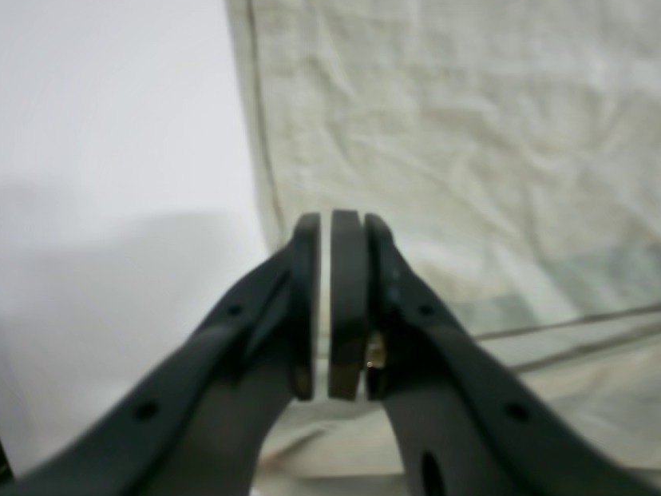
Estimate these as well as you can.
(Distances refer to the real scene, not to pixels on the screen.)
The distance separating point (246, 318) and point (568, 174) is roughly 0.12 meters.
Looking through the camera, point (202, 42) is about 0.18 meters away.
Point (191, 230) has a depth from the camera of 0.20 meters.
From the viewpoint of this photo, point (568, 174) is 0.14 meters away.
